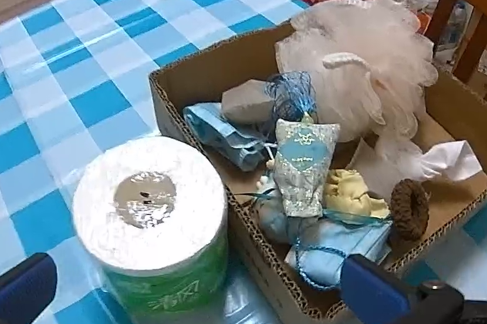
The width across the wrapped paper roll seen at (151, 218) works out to 94 millimetres.
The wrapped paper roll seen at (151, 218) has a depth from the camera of 265 millimetres.
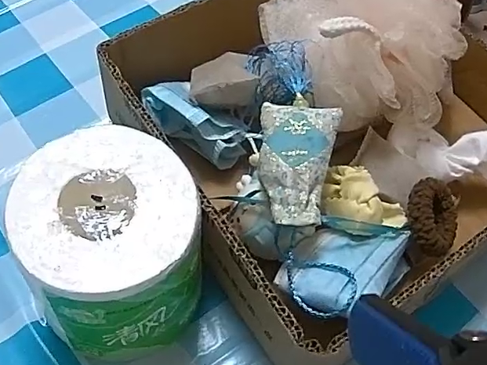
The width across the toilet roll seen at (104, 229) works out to 93 millimetres.
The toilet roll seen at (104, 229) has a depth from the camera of 281 millimetres.
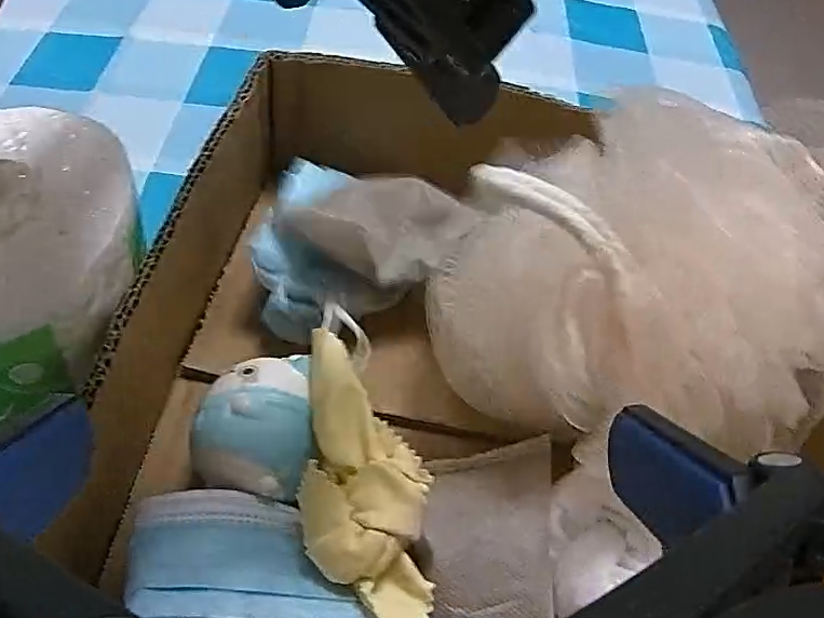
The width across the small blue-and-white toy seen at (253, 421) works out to 39 millimetres.
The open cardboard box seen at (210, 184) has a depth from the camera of 301 millimetres.
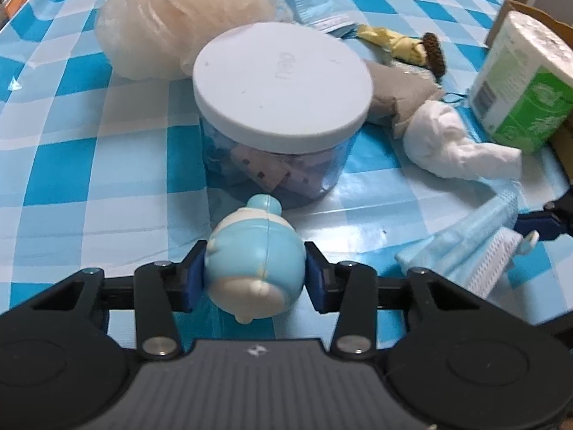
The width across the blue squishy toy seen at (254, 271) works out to 44 millimetres.
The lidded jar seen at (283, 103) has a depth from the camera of 156 millimetres.
